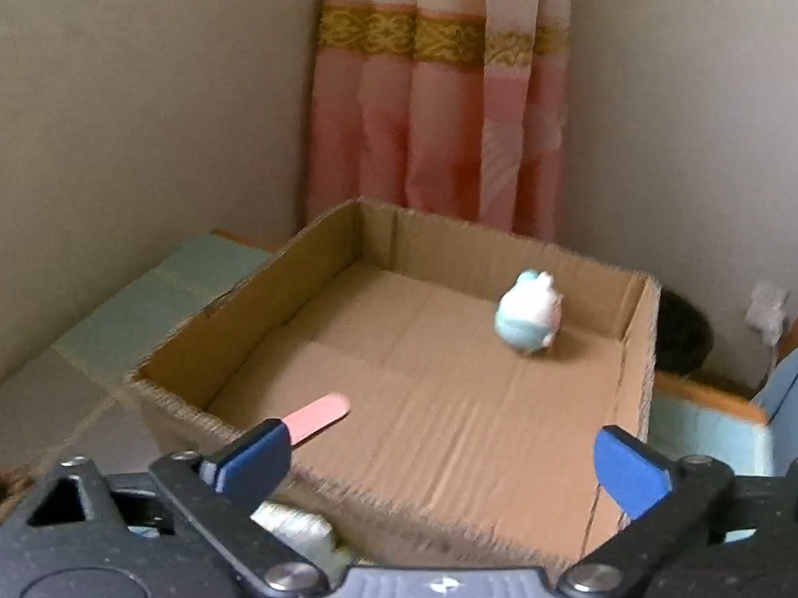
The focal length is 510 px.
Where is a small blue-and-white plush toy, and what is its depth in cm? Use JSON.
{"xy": [528, 314], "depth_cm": 35.0}
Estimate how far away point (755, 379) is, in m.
1.082
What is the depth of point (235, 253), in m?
0.466
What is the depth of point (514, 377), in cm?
35.4
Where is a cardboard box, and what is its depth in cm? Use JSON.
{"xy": [459, 457], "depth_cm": 29.3}
